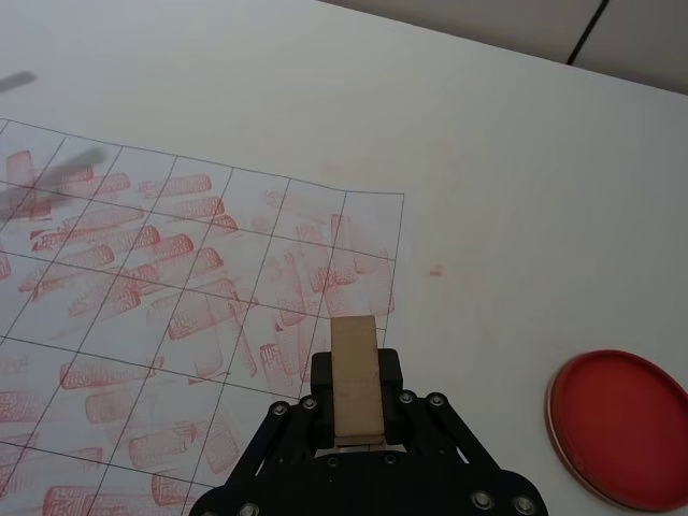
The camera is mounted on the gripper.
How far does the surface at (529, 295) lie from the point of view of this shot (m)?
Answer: Estimated at 0.227 m.
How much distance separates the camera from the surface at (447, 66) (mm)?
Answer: It's 278 mm away.
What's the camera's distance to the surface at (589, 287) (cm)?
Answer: Roughly 23.1 cm from the viewpoint.
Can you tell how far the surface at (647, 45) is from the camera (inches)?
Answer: Depth: 12.1 in.
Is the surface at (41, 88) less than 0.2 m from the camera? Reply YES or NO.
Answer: NO.
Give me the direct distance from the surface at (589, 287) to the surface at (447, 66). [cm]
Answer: approx 16.5 cm
